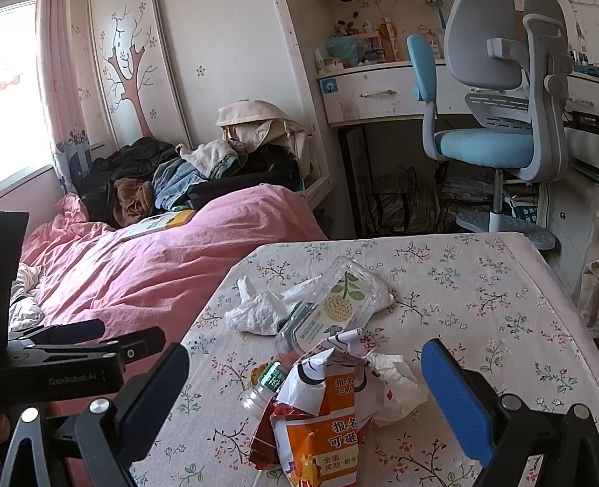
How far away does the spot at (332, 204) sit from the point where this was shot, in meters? 1.142
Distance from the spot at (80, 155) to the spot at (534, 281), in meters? 1.801
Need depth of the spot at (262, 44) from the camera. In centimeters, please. 92.0
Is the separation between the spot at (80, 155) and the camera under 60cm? No
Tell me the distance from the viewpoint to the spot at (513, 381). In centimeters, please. 18.6
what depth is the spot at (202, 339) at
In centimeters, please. 34.3
